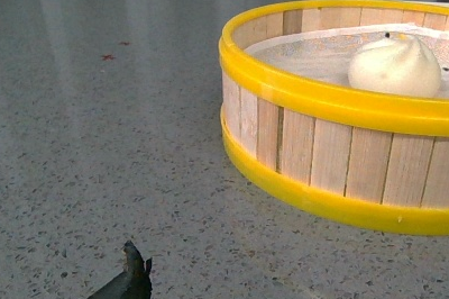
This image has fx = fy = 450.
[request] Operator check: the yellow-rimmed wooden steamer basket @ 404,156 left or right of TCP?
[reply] right
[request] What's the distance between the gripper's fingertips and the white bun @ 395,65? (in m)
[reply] 0.195
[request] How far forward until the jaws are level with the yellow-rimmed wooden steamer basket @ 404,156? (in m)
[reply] 0.096
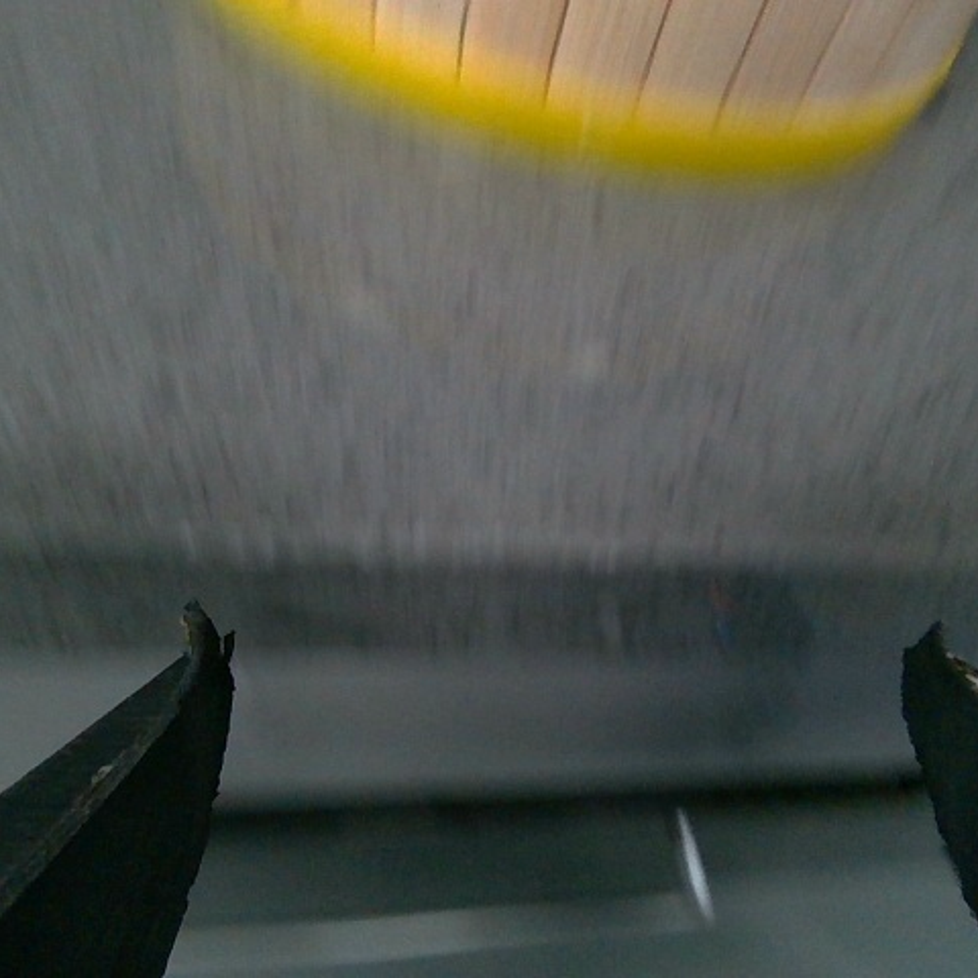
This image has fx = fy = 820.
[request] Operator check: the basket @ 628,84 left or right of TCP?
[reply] right
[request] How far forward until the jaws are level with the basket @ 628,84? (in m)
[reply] 0.119
